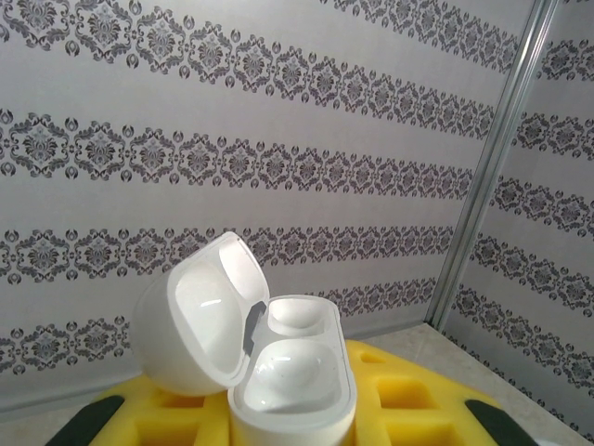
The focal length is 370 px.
Distance of the point at [208, 229] relative to the white charging case at [292, 373] in cm? Round it. Write numbers in words.
Answer: Forty-nine centimetres
From the patterned back wall at [279, 139], how far is the point at [171, 100] in cm? Round it. Write numbers in words.
Answer: Sixteen centimetres
Range to the point at [431, 111] in cm? Round it. Write numbers in words.
Answer: Sixty-eight centimetres
From where the camera stands, is the patterned back wall at [279, 139] or the white charging case at [292, 373] closer?
Answer: The white charging case
If you measured from the camera, would the point at [208, 229] or the point at [576, 372] be closer?
Answer: The point at [208, 229]
What distance separates the point at [556, 98] from the point at [431, 111] in cm? Round it. Write numbers in words.
Answer: Twenty-five centimetres
